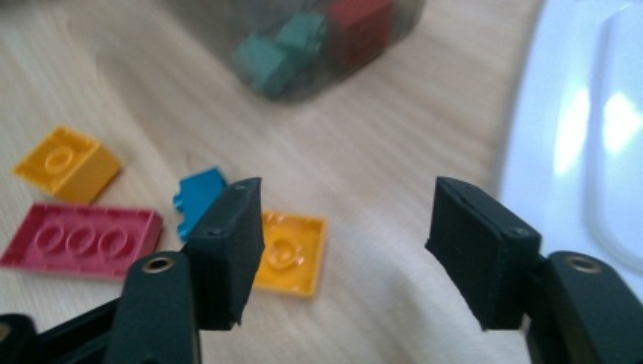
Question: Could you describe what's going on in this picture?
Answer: A black two-fingered gripper is held open over a light wooden surface with a few toy bricks lying on it, in yellow-orange, dark pink and blue. A see-through container with teal and red pieces sits at the top, and part of a shiny whitish object shows on the right.

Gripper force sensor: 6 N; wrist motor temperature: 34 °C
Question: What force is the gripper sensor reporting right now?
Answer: The gripper force sensor reads 6 N.

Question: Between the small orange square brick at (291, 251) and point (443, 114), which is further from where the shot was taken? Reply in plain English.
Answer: Given point (443, 114) and the small orange square brick at (291, 251), the farther one from the lens is point (443, 114).

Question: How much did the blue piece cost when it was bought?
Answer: I can't tell its price from a photo.

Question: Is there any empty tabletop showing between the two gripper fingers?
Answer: Yes, there is bare tabletop between them.

